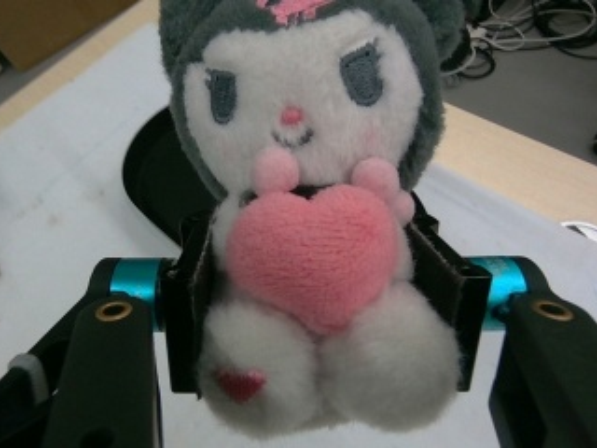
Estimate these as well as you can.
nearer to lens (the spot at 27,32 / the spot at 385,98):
the spot at 385,98
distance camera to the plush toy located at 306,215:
7 centimetres
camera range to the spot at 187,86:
9 centimetres
